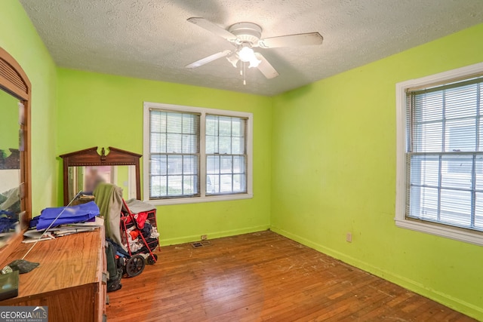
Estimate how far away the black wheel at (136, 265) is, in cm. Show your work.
Endpoints: (134, 254), (134, 276)
Actual span ≈ 25.6 cm
Span in pixels = 276 - 254 = 22 px
Focal length ≈ 250 px
Depth = focal length × actual span / span in pixels = 250 × 25.6 / 22 = 290.9 cm
